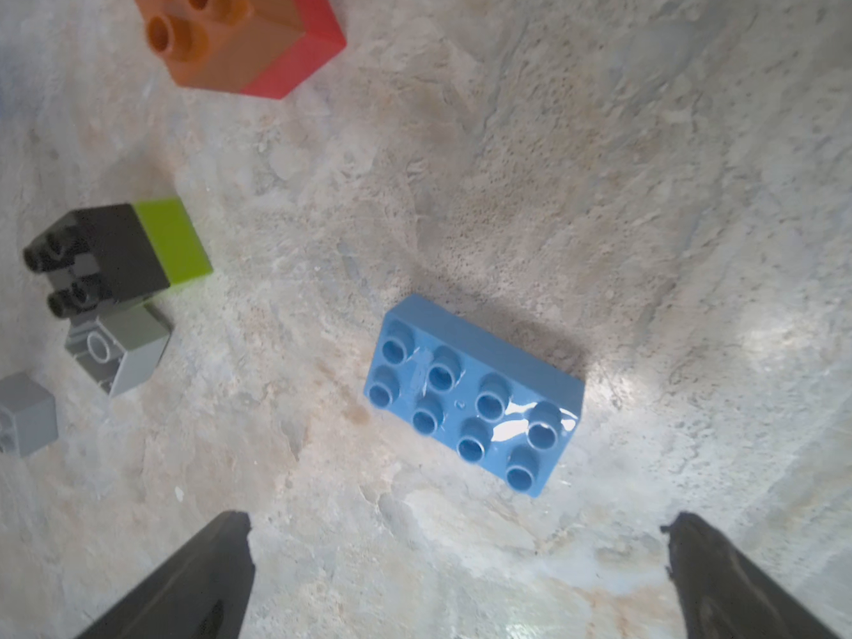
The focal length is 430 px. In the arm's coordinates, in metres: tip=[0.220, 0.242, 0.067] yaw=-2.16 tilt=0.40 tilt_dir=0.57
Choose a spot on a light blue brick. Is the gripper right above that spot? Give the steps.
Light blue brick: pixel (472, 396)
Where the gripper would land: (508, 418)
Gap right in the picture ≈ -0.011 m
Gap up in the picture ≈ 0.004 m
Picture right, in the arm's axes = (cos(yaw), sin(yaw)) = (cos(-2.16), sin(-2.16)) = (-0.556, -0.831)
Picture up, in the arm's axes = (-sin(yaw), cos(yaw)) = (0.831, -0.556)
Move = gap right × picture right + gap up × picture up = -0.011 × (-0.556, -0.831) + 0.004 × (0.831, -0.556) = (0.009, 0.007) m
New position = tip + move = (0.220, 0.242) + (0.009, 0.007) = (0.229, 0.249) m
Distance to move = √(0.009² + 0.007²) = 0.011 m
Lined up (within 0.02 m)? 0.011 < 0.02, so yes
